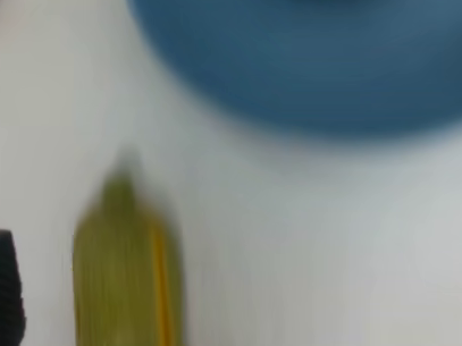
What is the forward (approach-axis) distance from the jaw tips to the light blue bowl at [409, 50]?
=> 221 millimeters from the fingertips.
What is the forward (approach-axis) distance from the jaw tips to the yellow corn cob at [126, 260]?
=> 145 millimeters from the fingertips.
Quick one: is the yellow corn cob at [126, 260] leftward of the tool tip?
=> Yes
